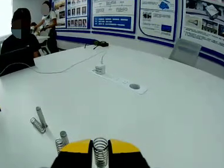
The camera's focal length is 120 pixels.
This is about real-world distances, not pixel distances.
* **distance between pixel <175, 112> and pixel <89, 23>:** 3050mm
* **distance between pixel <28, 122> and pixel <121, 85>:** 332mm
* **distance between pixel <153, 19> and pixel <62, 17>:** 3061mm
